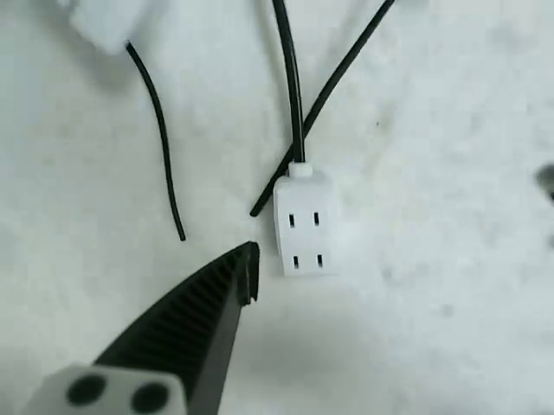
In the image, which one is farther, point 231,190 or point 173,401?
point 231,190

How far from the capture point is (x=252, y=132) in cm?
20.4

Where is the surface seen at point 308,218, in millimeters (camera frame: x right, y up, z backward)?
(11, -5, -199)

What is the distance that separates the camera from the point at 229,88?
0.199m

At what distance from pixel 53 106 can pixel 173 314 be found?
0.602 feet

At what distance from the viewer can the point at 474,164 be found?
0.187 meters

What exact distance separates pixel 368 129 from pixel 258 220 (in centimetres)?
7.8

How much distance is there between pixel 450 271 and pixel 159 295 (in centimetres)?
17.6

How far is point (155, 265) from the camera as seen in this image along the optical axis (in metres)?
0.245

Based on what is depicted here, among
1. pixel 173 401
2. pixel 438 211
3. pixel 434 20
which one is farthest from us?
pixel 438 211

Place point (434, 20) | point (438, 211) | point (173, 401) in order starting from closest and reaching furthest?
1. point (173, 401)
2. point (434, 20)
3. point (438, 211)

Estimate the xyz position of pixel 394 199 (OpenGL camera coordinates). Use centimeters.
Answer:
(5.5, 0.4, -20.1)

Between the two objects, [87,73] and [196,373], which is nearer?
[196,373]

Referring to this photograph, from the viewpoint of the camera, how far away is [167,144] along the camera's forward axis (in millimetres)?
214

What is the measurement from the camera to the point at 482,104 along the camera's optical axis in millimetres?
178

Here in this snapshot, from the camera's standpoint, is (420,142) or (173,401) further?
(420,142)

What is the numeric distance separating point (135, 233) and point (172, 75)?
0.321 feet

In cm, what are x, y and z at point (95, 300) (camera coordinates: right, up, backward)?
(-12.8, -6.2, -26.4)

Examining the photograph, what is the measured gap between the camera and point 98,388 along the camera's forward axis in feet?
0.230

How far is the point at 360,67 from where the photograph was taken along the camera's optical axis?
0.600ft

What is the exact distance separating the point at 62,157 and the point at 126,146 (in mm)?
44

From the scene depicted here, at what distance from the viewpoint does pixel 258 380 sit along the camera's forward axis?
0.257m

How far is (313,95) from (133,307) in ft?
0.589
